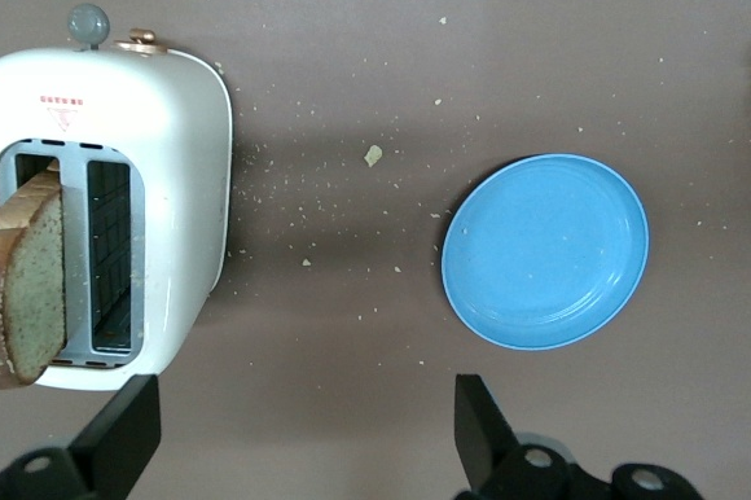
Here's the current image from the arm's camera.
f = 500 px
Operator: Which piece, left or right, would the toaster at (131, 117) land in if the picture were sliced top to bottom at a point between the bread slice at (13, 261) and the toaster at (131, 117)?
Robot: Right
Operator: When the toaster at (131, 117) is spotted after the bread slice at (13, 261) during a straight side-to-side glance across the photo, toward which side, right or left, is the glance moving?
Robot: Right
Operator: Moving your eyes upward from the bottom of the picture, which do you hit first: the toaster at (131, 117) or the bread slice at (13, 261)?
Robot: The bread slice
